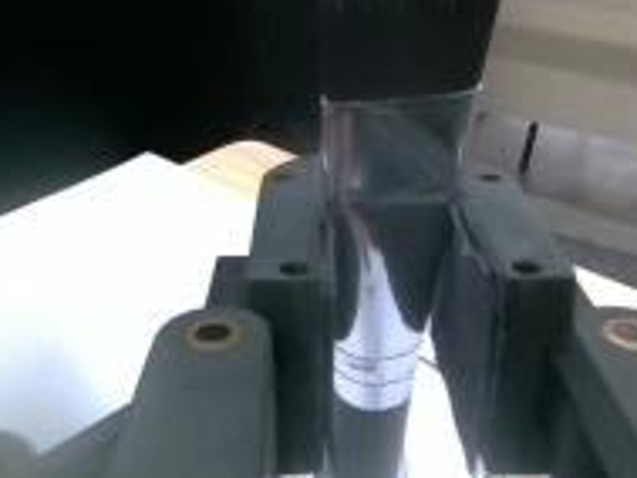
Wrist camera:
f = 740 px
Along the viewing direction, how far away is point (x=460, y=301)?
Answer:
approximately 84 millimeters
Work out whether point (x=540, y=260) or point (x=65, y=240) is the more distant one.
Answer:
point (x=65, y=240)
farther from camera: point (x=8, y=382) than point (x=466, y=277)? Answer yes or no.
Answer:
yes
Point (x=581, y=361) closer than 53 millimeters to the lens? Answer yes or no.
Answer:
no
Depth to point (x=615, y=163), please.
Answer:
approximately 1950 millimeters
How far apart, point to point, are point (x=8, y=382) and point (x=581, y=361)?
Answer:
approximately 381 millimeters
Checking: how far is point (x=540, y=260) from point (x=615, y=163)?
Answer:
approximately 2039 millimeters
